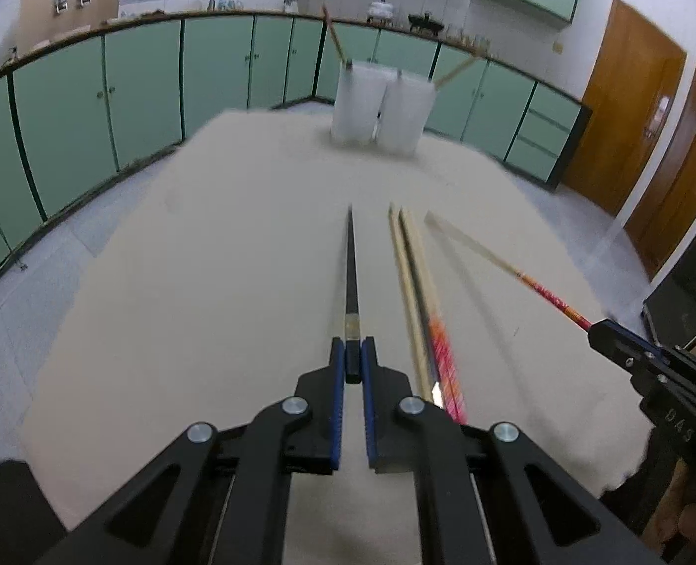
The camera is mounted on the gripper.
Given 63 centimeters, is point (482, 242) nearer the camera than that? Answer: Yep.
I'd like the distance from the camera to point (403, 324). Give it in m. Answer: 0.231
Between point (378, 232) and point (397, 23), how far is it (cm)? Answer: 272.7
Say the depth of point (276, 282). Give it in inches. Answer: 9.4
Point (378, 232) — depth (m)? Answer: 0.302
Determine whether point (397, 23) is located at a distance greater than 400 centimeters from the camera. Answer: Nope.
